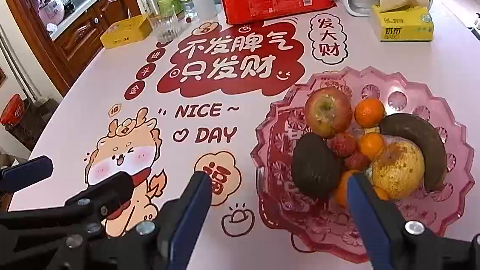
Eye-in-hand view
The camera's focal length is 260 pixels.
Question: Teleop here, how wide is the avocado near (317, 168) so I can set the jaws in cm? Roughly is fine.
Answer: 6

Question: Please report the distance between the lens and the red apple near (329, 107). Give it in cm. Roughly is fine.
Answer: 32

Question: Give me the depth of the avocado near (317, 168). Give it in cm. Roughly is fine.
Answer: 28

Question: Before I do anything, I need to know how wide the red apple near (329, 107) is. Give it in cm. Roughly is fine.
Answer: 6

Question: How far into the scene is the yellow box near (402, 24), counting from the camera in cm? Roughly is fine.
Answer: 50

